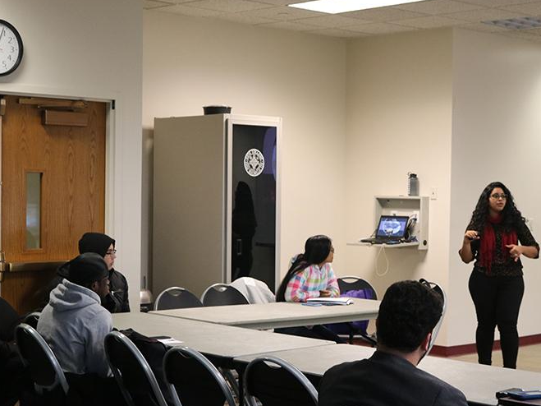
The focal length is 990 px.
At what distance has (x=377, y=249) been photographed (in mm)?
9854

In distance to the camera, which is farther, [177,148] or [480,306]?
[177,148]

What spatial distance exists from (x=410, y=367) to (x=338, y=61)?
7.61 metres

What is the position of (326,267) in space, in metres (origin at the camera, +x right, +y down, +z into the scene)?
(0.40, 0.47, 7.19)

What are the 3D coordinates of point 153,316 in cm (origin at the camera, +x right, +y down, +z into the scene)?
(-72, 70, 616)

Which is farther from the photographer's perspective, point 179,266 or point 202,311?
point 179,266

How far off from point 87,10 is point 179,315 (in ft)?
7.45

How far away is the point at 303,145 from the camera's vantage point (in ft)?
32.2

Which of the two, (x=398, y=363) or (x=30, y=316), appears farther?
(x=30, y=316)

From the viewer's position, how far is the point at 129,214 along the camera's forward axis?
7.31 metres

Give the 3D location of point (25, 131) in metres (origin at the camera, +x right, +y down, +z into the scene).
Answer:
(-1.68, -0.49, 6.88)

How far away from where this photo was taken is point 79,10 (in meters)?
6.94

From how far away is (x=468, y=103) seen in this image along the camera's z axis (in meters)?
9.34

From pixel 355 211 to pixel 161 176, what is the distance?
2.35 m

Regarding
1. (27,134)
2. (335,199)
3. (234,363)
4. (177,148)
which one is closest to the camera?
(234,363)

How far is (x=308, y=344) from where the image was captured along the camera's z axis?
487 cm

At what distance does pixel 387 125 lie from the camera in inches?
385

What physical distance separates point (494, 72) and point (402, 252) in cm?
196

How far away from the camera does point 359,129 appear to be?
10080 mm

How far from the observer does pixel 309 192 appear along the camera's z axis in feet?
32.4

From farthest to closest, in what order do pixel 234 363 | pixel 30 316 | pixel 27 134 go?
pixel 27 134, pixel 30 316, pixel 234 363

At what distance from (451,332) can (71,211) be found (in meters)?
3.93

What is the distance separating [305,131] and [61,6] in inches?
138
